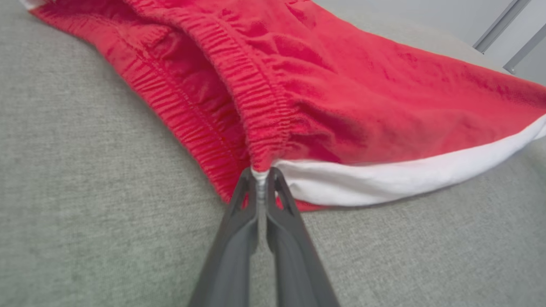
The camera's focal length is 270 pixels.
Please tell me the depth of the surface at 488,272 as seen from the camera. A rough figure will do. 6 inches
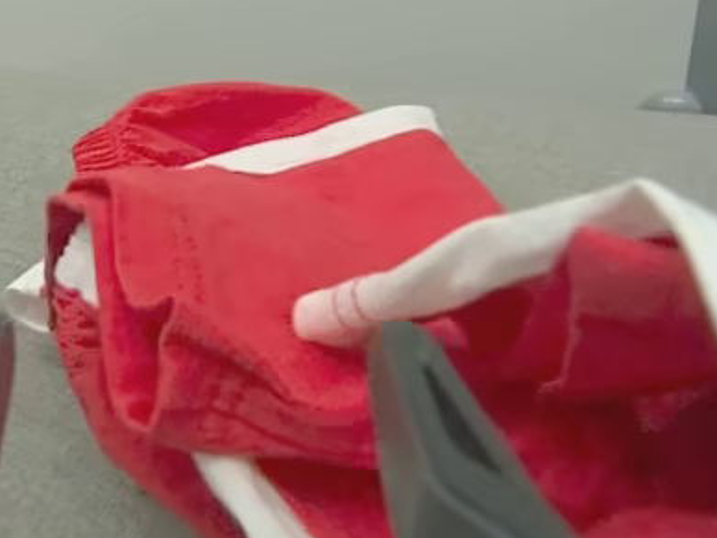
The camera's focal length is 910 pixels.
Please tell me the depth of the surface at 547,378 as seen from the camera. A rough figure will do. 6 inches
